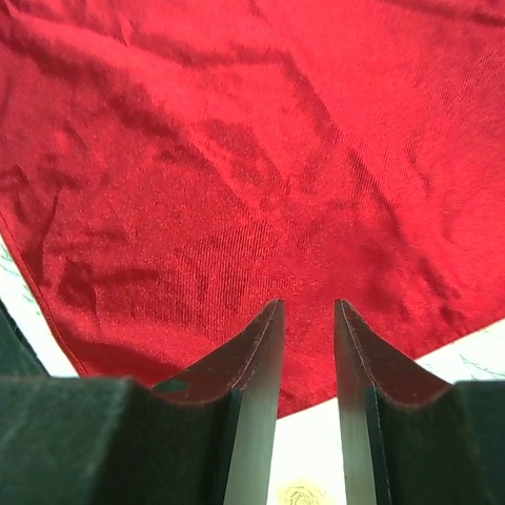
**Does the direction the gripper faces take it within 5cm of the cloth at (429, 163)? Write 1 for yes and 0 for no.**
0

